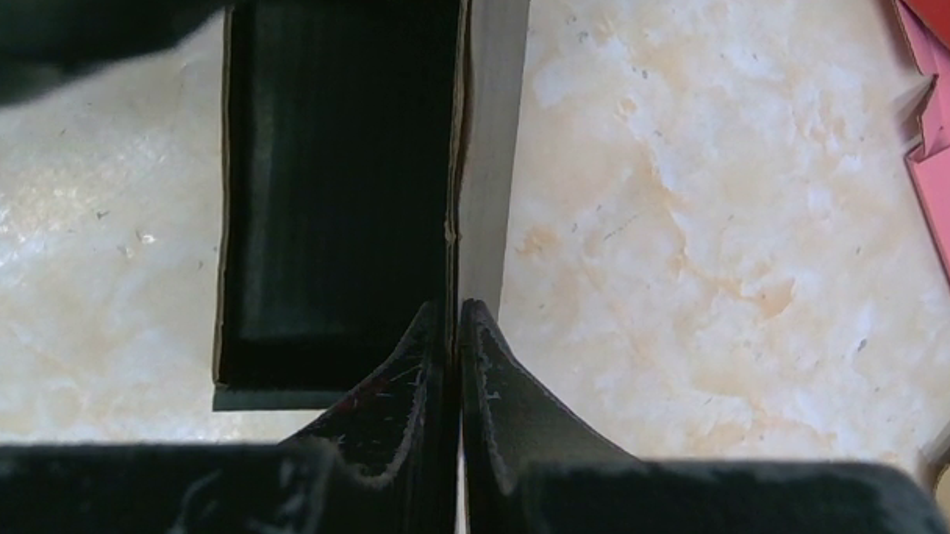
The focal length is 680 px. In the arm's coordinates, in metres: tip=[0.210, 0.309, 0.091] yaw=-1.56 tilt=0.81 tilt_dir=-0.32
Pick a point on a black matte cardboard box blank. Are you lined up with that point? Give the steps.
Black matte cardboard box blank: pixel (374, 55)
Where the gripper would land, going straight down: (385, 258)
Offset right in the image ≈ -0.003 m
Offset up in the image ≈ 0.063 m
Image right, in the arm's axes = (cos(yaw), sin(yaw)) = (cos(-1.56), sin(-1.56)) = (0.011, -1.000)
Image up, in the arm's axes = (-sin(yaw), cos(yaw)) = (1.000, 0.011)
Move = offset right × image right + offset up × image up = -0.003 × (0.011, -1.000) + 0.063 × (1.000, 0.011) = (0.063, 0.004) m
New position = tip + move = (0.210, 0.309) + (0.063, 0.004) = (0.273, 0.313) m
Length of the move = √(0.063² + 0.004²) = 0.063 m
Lined up (within 0.02 m)? 0.063 ≥ 0.02, so no
